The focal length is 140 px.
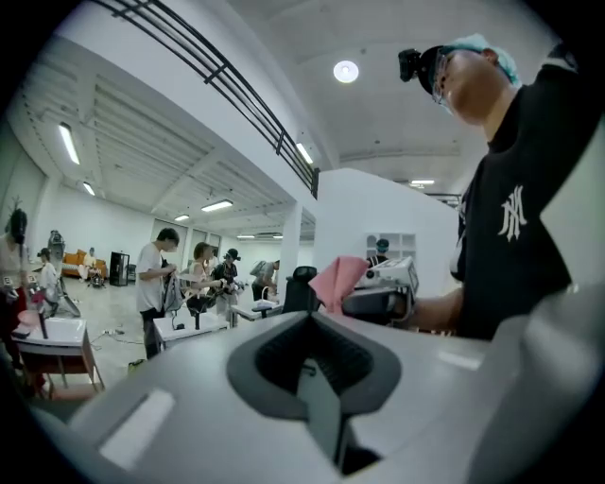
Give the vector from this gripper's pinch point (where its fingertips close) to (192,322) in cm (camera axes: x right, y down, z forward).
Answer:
(-120.9, 81.7, 102.8)

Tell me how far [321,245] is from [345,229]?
0.648 m

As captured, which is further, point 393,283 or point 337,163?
point 337,163

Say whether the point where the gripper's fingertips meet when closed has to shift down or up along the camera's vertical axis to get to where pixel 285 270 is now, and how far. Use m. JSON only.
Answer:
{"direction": "down", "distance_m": 0.503}

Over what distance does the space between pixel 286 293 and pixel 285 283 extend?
72.1 cm

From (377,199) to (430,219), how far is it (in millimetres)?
1188

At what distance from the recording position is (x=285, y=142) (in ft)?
8.530

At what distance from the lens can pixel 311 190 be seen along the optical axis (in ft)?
12.276

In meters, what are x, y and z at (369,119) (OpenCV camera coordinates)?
(2.006, -3.880, 3.536)

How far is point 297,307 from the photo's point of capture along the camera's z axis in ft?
5.234

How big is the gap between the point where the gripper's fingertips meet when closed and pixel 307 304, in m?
1.585

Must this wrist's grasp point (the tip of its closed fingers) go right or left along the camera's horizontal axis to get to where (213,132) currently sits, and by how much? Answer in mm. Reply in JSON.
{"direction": "left", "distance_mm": 976}

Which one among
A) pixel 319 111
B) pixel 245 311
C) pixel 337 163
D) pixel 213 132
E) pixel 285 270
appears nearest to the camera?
pixel 213 132

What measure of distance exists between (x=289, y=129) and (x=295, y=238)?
8.867ft

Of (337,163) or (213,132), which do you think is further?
(337,163)

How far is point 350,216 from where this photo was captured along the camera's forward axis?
10.113ft

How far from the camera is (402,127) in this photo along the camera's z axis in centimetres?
349.2

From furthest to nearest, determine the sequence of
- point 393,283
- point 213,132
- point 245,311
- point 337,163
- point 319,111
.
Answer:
1. point 337,163
2. point 319,111
3. point 245,311
4. point 213,132
5. point 393,283

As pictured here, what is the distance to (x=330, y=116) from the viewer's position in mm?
3688

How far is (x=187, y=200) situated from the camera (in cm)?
340.8

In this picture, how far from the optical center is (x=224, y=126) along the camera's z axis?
1201 millimetres

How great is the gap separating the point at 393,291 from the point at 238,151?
193.2cm

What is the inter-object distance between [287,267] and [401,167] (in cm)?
663.8

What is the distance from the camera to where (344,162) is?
5775 mm

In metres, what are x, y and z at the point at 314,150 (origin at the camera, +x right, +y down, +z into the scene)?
(0.278, -3.195, 4.580)

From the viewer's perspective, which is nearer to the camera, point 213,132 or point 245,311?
point 213,132

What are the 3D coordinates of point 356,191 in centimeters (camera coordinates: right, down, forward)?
(119.4, -116.3, 317.8)
